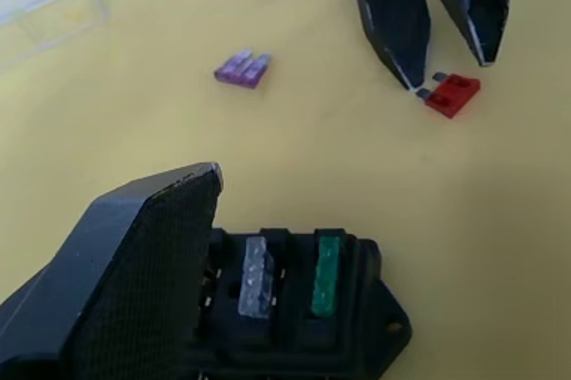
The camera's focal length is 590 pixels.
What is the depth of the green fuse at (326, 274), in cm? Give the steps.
Actual span ≈ 1.9 cm
Edge pixels: (322, 317), (330, 234)
Apparent span = sqrt((330 - 322)^2 + (317 - 234)^2) = 83 px
Depth = focal length * actual span / apparent span = 590 * 1.9 / 83 = 13.5 cm
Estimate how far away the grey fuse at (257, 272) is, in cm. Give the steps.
Actual span ≈ 2.0 cm
Edge pixels: (253, 318), (262, 235)
Apparent span = sqrt((262 - 253)^2 + (318 - 235)^2) = 83 px
Depth = focal length * actual span / apparent span = 590 * 2.0 / 83 = 14.2 cm
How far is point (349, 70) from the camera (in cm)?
23.2
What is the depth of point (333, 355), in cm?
13.5
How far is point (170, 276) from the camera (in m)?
0.08
